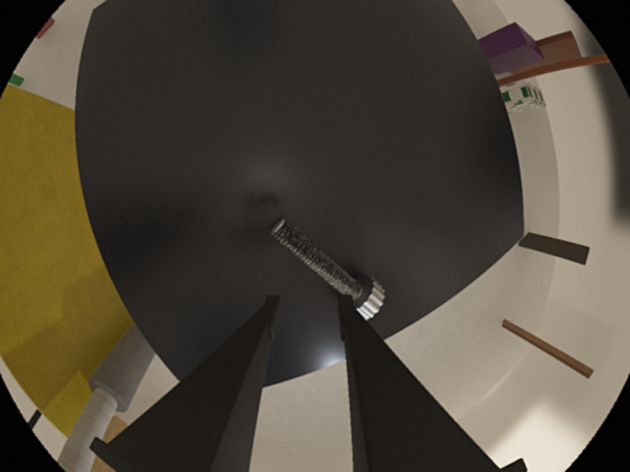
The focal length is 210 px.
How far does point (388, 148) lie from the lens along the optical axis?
0.710 ft

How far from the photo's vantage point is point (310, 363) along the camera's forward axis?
0.245 metres

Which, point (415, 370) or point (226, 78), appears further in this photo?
point (415, 370)

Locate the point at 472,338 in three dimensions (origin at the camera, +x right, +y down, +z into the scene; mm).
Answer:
(1637, 1066, 1607)

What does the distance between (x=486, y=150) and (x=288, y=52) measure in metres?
0.333

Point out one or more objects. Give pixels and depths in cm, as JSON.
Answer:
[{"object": "bolt", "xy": [330, 270], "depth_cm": 19.1}]

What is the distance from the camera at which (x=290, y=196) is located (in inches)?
7.98

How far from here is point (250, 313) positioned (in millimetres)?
215

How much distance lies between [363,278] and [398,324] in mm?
113

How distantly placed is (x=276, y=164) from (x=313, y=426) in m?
2.051

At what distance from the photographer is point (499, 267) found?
4.910 feet

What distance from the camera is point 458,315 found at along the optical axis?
4.691 feet

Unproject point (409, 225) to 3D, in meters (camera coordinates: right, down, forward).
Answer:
(0.113, -0.012, 0.240)

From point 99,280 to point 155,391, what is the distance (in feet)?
4.543

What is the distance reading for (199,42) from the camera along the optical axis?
144 mm

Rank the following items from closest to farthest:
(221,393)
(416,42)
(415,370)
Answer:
(221,393) → (416,42) → (415,370)

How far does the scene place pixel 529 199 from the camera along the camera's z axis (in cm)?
151.1

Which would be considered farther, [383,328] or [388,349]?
[383,328]
